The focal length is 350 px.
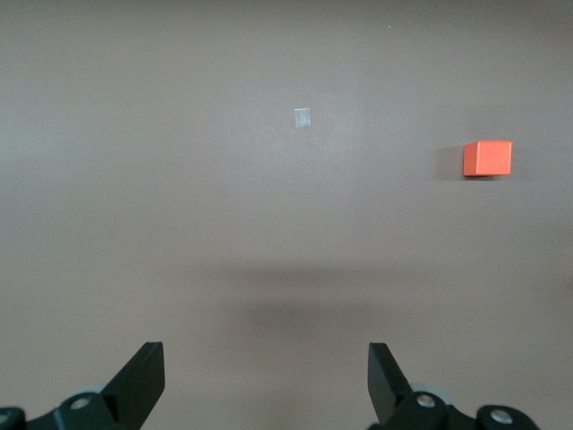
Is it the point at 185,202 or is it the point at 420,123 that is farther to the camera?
the point at 185,202

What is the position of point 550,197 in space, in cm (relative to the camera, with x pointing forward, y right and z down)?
(55.5, 42.1, -3.4)

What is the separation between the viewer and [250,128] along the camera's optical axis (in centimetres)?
57.8

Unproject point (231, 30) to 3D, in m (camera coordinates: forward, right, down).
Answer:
(0.566, -0.095, -0.308)

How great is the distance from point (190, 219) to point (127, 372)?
493mm

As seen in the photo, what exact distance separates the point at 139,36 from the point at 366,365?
68.2cm

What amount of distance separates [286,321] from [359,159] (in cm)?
30.2

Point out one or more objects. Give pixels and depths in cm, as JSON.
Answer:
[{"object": "table", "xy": [303, 117], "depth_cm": 57.0}]

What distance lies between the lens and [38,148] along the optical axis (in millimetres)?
606

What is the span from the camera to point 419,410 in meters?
0.100

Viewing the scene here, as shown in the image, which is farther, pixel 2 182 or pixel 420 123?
pixel 2 182

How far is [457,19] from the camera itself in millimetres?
540

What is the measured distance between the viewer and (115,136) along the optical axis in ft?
1.952

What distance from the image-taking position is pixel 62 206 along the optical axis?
61.3cm

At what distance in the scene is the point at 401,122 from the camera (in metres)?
0.560

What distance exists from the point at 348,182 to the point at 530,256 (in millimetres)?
322

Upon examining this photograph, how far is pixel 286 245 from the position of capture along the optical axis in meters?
0.591
